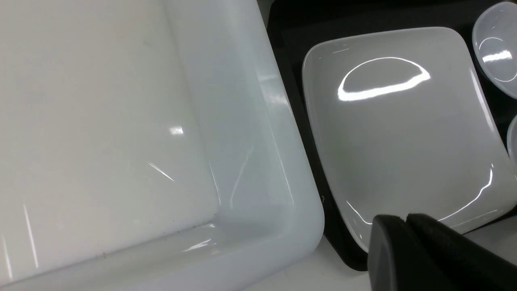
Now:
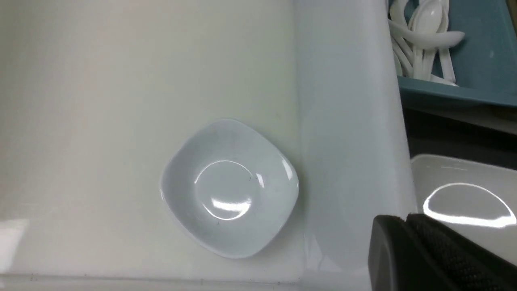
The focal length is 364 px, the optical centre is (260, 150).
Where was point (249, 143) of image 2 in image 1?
[118, 87]
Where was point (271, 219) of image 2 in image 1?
[171, 164]
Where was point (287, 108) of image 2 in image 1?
[154, 32]
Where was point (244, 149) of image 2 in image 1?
[115, 96]
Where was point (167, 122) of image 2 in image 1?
[8, 93]
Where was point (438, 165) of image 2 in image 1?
[341, 47]
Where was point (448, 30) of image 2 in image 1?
out of view
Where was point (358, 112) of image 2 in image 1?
[209, 14]
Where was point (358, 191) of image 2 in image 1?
[235, 109]
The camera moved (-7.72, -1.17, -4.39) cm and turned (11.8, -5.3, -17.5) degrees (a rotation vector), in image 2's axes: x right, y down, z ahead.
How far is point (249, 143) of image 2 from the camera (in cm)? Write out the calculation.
Match in image 1: (118, 87)
Lens distortion: small
Without the rotation = (118, 87) rotated by (-11.8, 5.3, 17.5) degrees = (171, 130)
Parallax in x = 171 - 249 = -78 px
Pixels from centre = 171 - 260 = -89 px
Depth = (focal length * move right - pixels from centre * move ahead) / parallax = (364 * (-7.72) - (-89) * (-4.39)) / (-78) = (-2810.08 - 390.71) / (-78) = -3200.79 / (-78) = 41.0 cm
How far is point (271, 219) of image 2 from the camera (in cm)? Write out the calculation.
Match in image 1: (171, 164)
Lens distortion: small
Without the rotation = (171, 164) rotated by (-11.8, 5.3, 17.5) degrees = (193, 216)
Parallax in x = 193 - 271 = -78 px
Pixels from centre = 193 - 260 = -67 px
Depth = (focal length * move right - pixels from centre * move ahead) / parallax = (364 * (-7.72) - (-67) * (-4.39)) / (-78) = (-2810.08 - 294.13) / (-78) = -3104.21 / (-78) = 39.8 cm
